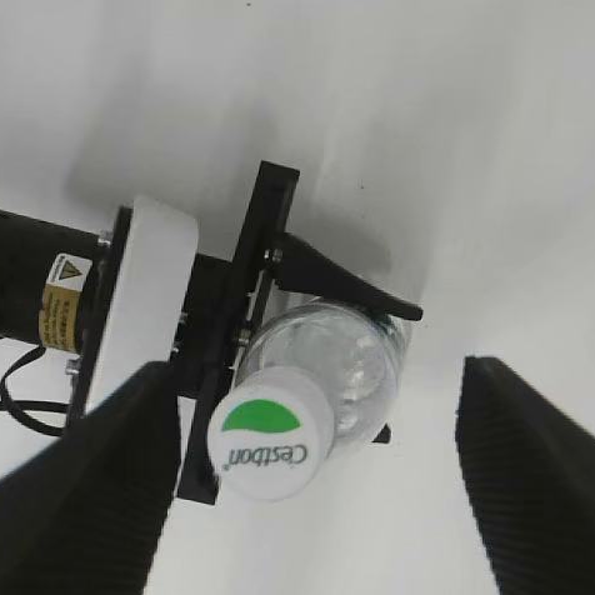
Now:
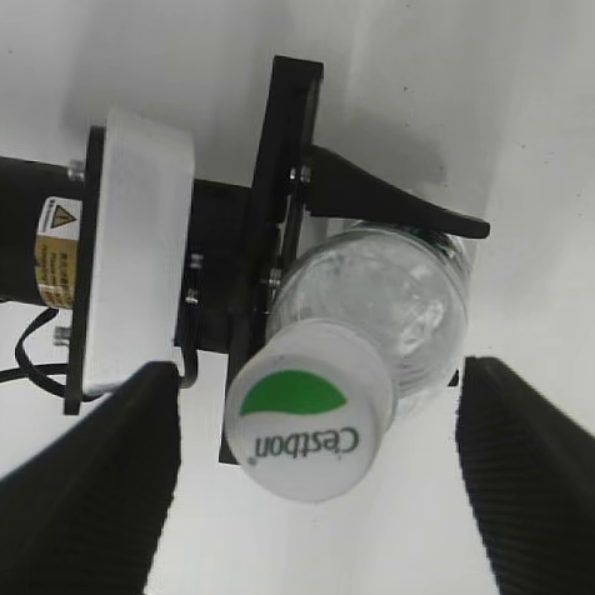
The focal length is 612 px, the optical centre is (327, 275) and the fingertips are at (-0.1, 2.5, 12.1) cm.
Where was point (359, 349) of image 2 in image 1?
[313, 390]
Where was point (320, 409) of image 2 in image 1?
[281, 430]
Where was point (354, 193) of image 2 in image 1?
[315, 274]
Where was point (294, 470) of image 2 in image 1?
[257, 475]
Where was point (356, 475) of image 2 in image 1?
[303, 482]
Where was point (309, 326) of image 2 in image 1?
[275, 371]
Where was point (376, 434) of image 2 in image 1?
[320, 453]
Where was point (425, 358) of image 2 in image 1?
[362, 410]
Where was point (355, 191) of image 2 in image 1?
[316, 273]
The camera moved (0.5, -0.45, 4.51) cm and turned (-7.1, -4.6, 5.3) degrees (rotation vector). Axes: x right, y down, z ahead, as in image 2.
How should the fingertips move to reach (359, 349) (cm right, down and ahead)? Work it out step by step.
Match in image 1: (313, 390)
Lens distortion: small
Corrected for the turn = (313, 390) rotated by (7.1, 4.6, -5.3) degrees = (369, 312)
Disparity in y = 312 - 349 = -37 px
Pixels from centre = 312 - 275 = 37 px
Depth = (focal length × move down - pixels from centre × move ahead) / disparity = (612 × (-0.45) - 37 × 4.51) / (-37) = (-275.4 - 166.87) / (-37) = -442.27 / (-37) = 12.0 cm
Right of the camera = (x - centre x) × depth / focal length = (359 - 327) × 12.0 / 612 = 0.6 cm
Down from the camera = (y - centre y) × depth / focal length = (349 - 275) × 12.0 / 612 = 1.5 cm
Offset = (right, down, depth) - fingertips = (0.6, 1.5, 12.0) - (-0.1, 2.5, 12.1) = (0.7, -1.0, -0.1) cm
Between the fingers? maybe
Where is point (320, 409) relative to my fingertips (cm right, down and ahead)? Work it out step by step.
Match in image 1: (281, 430)
Lens distortion: small
Corrected for the turn = (281, 430) rotated by (7.1, 4.6, -5.3) degrees = (341, 352)
Disparity in y = 352 - 409 = -57 px
Pixels from centre = 352 - 275 = 77 px
Depth = (focal length × move down - pixels from centre × move ahead) / disparity = (612 × (-0.45) - 77 × 4.51) / (-57) = (-275.4 - 347.27) / (-57) = -622.67 / (-57) = 10.9 cm
Right of the camera = (x - centre x) × depth / focal length = (320 - 327) × 10.9 / 612 = -0.1 cm
Down from the camera = (y - centre y) × depth / focal length = (409 - 275) × 10.9 / 612 = 2.4 cm
Offset = (right, down, depth) - fingertips = (-0.1, 2.4, 10.9) - (-0.1, 2.5, 12.1) = (0.0, -0.1, -1.2) cm
Between the fingers? yes
